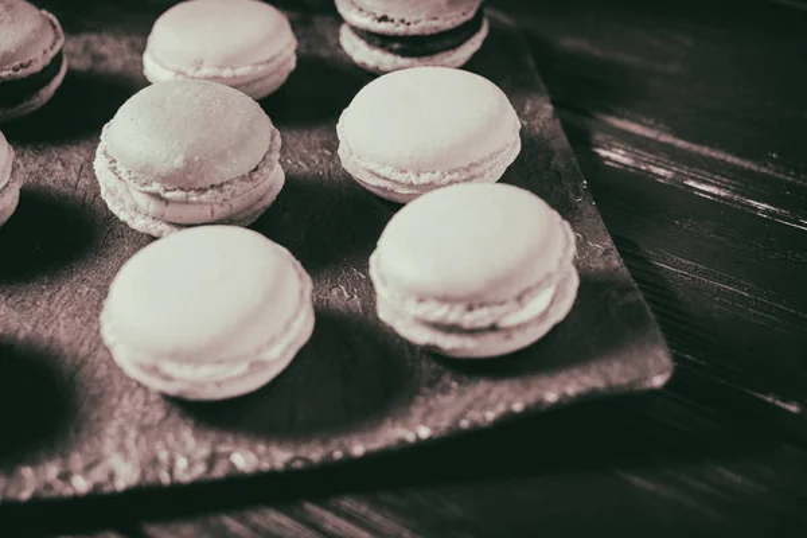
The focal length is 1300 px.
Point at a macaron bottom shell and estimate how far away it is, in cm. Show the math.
Pixel: (215, 374)
Opposite edges: (127, 374), (304, 344)
Apparent span = √((304 - 127)² + (374 - 344)²) = 180 px
Actual span ≈ 3.7 cm
Depth = focal length · actual span / apparent span = 1300 · 3.7 / 180 = 26.7 cm
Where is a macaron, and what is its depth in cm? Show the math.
Pixel: (209, 312)
Opposite edges: (101, 331), (311, 296)
Apparent span = √((311 - 101)² + (331 - 296)²) = 213 px
Actual span ≈ 4.4 cm
Depth = focal length · actual span / apparent span = 1300 · 4.4 / 213 = 26.9 cm
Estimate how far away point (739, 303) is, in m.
0.303
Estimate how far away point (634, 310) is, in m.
0.288
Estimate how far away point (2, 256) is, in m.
0.310
